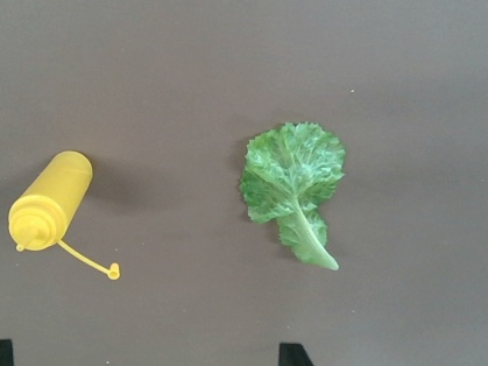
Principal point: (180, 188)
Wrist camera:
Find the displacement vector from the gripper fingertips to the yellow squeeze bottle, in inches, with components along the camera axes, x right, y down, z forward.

(-3.9, -1.5, 7.6)

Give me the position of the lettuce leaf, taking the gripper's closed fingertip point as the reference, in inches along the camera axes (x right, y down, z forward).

(5.2, -2.9, 12.6)

